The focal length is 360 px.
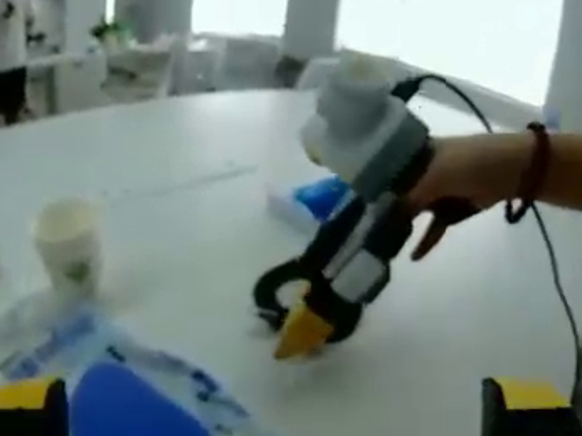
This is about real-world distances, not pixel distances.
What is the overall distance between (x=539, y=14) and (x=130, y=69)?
3.220 meters

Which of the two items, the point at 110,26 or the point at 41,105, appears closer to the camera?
the point at 41,105

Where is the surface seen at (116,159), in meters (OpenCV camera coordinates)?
(-0.308, -0.107, 0.577)

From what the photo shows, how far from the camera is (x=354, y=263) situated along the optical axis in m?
0.213

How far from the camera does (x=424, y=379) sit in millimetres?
266

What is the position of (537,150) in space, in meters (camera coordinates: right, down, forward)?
(0.156, -0.044, 0.185)

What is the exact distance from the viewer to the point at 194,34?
12.423 ft

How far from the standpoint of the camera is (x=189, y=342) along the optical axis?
0.271 metres

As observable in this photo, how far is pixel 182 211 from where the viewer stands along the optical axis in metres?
0.452

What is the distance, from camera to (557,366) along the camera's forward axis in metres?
0.280

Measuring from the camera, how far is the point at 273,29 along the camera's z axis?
3.170m

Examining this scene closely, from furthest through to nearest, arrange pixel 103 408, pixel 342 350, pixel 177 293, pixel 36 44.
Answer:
1. pixel 36 44
2. pixel 177 293
3. pixel 342 350
4. pixel 103 408

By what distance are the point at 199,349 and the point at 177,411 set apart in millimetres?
67

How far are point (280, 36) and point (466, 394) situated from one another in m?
3.416

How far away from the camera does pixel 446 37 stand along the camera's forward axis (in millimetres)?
2102

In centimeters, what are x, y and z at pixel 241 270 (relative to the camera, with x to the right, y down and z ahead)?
(-5.1, 5.4, 36.5)

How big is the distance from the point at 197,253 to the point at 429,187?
10.14 inches

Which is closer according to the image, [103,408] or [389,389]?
[103,408]

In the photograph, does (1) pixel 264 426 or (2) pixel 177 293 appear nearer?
(1) pixel 264 426

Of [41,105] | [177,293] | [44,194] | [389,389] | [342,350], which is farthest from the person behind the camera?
[41,105]

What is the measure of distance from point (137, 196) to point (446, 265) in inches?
16.84

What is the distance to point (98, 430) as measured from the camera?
0.174 m

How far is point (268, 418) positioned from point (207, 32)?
4.220 m
